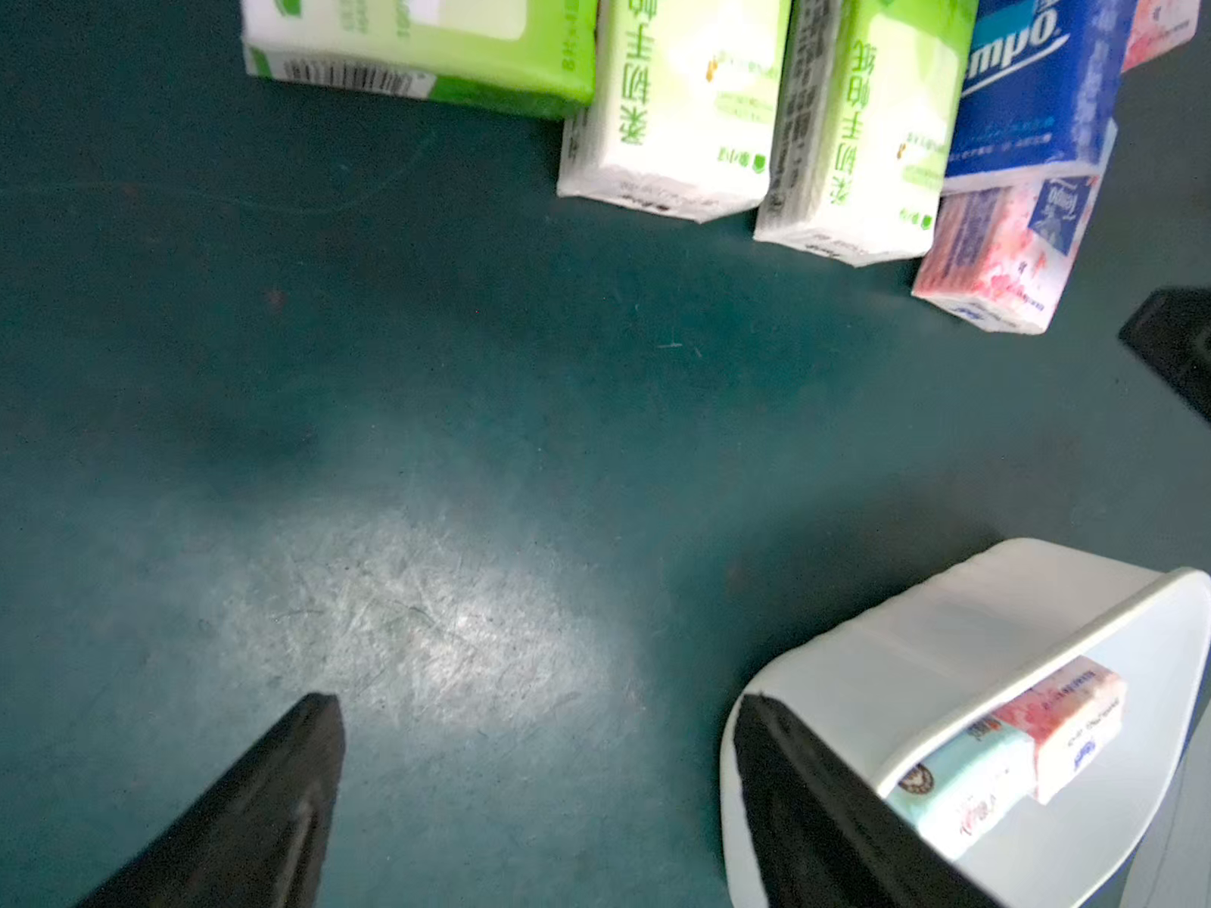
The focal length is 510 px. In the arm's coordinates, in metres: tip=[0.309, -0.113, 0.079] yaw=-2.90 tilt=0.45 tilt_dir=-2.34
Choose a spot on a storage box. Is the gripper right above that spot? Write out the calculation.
Storage box: at (924, 629)
Where the gripper would land: (458, 566)
Offset right in the image ~ 0.184 m
Offset up in the image ~ -0.047 m
Image right, in the arm's axes = (cos(yaw), sin(yaw)) = (cos(-2.90), sin(-2.90)) = (-0.971, -0.239)
Image up, in the arm's axes = (-sin(yaw), cos(yaw)) = (0.239, -0.971)
Move = offset right * image right + offset up * image up = 0.184 * (-0.971, -0.239) + (-0.047) * (0.239, -0.971) = (-0.190, 0.002) m
Goal = tip + move = (0.309, -0.113) + (-0.190, 0.002) = (0.119, -0.111) m
Length of the move = sqrt((-0.190)**2 + 0.002**2) = 0.190 m
Lined up (within 0.02 m)? 0.190 >= 0.02, so no
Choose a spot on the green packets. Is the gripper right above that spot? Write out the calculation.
Green packets: at (680, 110)
Where the gripper would land: (458, 566)
Offset right in the image ~ 0.051 m
Offset up in the image ~ 0.115 m
Image right, in the arm's axes = (cos(yaw), sin(yaw)) = (cos(-2.90), sin(-2.90)) = (-0.971, -0.239)
Image up, in the arm's axes = (-sin(yaw), cos(yaw)) = (0.239, -0.971)
Move = offset right * image right + offset up * image up = 0.051 * (-0.971, -0.239) + 0.115 * (0.239, -0.971) = (-0.022, -0.124) m
Goal = tip + move = (0.309, -0.113) + (-0.022, -0.124) = (0.287, -0.237) m
Length of the move = sqrt((-0.022)**2 + (-0.124)**2) = 0.126 m
Lined up (within 0.02 m)? 0.126 >= 0.02, so no
